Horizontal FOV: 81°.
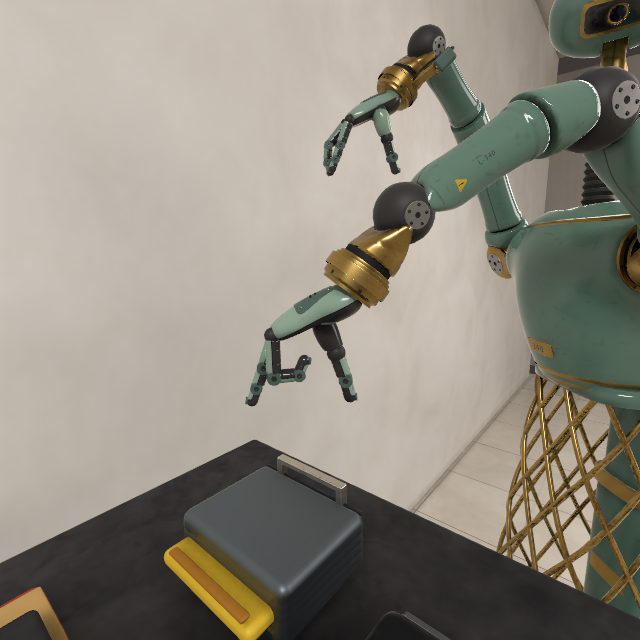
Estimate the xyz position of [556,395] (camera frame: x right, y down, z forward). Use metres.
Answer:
(2.144, 0.684, 3.393)

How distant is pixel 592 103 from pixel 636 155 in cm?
7.5

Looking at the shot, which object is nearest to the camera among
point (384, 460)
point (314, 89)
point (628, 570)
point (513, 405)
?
point (628, 570)

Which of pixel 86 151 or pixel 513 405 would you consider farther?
pixel 513 405

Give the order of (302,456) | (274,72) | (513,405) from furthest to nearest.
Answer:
1. (513,405)
2. (302,456)
3. (274,72)

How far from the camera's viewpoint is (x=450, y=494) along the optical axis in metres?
2.007

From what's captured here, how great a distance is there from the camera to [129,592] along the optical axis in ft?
1.157

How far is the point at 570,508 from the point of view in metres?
1.891

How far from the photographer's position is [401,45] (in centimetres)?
136.2

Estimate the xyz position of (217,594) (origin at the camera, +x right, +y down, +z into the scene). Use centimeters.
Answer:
(-7.9, 21.1, 28.7)

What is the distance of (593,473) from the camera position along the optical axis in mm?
584

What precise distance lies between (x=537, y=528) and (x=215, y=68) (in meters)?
2.182

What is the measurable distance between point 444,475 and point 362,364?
122.3 cm

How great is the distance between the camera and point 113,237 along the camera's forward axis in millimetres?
685

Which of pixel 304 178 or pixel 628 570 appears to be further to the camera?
pixel 304 178

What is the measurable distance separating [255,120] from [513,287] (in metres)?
2.739

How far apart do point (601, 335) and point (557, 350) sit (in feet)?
0.223

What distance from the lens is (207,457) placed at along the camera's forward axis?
897 mm

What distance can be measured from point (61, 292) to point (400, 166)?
1.235m

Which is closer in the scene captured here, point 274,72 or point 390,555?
point 390,555

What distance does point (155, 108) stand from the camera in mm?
718

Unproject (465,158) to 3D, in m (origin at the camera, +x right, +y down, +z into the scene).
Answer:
(0.126, -0.140, 0.324)

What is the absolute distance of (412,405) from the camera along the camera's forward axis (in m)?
1.767
